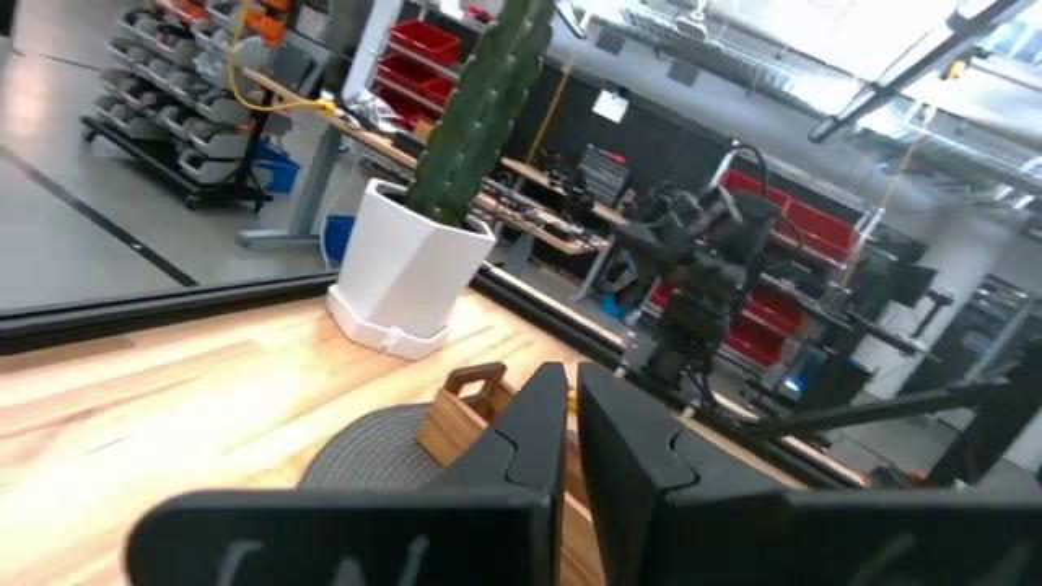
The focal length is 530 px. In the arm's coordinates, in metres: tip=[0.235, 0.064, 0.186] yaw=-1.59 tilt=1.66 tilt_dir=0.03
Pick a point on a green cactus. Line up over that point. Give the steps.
Green cactus: at (505, 64)
Where the gripper would land: below the picture
Error right in the picture ~ -0.087 m
Error up in the picture ~ 0.390 m
Picture right, in the arm's axes = (cos(yaw), sin(yaw)) = (cos(-1.59), sin(-1.59)) = (-0.019, -1.000)
Picture up, in the arm's axes = (-sin(yaw), cos(yaw)) = (1.000, -0.019)
Move = error right * picture right + error up * picture up = -0.087 * (-0.019, -1.000) + 0.390 * (1.000, -0.019) = (0.392, 0.080) m
New position = tip + move = (0.235, 0.064) + (0.392, 0.080) = (0.627, 0.144) m
Distance to move = sqrt(0.392**2 + 0.080**2) = 0.400 m
Lined up to begin with (within 0.02 m)? 0.400 >= 0.02, so no
